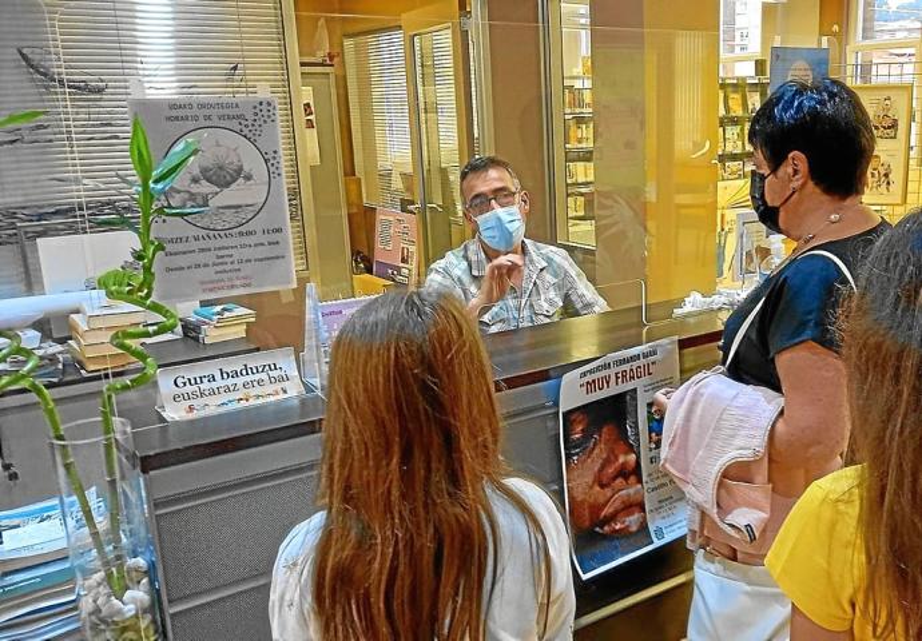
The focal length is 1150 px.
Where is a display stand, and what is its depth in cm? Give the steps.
Location: (322, 333)
Endpoints: (309, 385), (332, 301)
Span in pixels = sqrt((332 - 309)**2 + (385 - 301)**2) = 87 px
True span ~ 17.1 cm
Distance from the camera = focal length * true span / span in pixels = 1150 * 17.1 / 87 = 226.0 cm
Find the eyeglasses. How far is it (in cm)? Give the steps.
Location: (488, 200)
Endpoints: (465, 208), (517, 194)
Span in pixels = sqrt((517 - 465)**2 + (208 - 194)**2) = 54 px
True span ~ 14.1 cm
Distance from the camera = focal length * true span / span in pixels = 1150 * 14.1 / 54 = 300.3 cm
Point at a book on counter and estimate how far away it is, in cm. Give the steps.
Location: (99, 358)
Endpoints: (71, 354), (135, 362)
Span in pixels = sqrt((135 - 71)**2 + (362 - 354)**2) = 64 px
True span ~ 13.2 cm
Distance from the camera = focal length * true span / span in pixels = 1150 * 13.2 / 64 = 237.2 cm
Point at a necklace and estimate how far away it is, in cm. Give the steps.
Location: (809, 239)
Endpoints: (773, 273), (838, 212)
Span in pixels = sqrt((838 - 773)**2 + (273 - 212)**2) = 89 px
True span ~ 16.1 cm
Distance from the camera = focal length * true span / span in pixels = 1150 * 16.1 / 89 = 208.0 cm
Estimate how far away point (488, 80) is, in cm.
333.6
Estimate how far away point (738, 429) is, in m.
2.140
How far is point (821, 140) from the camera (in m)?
2.105
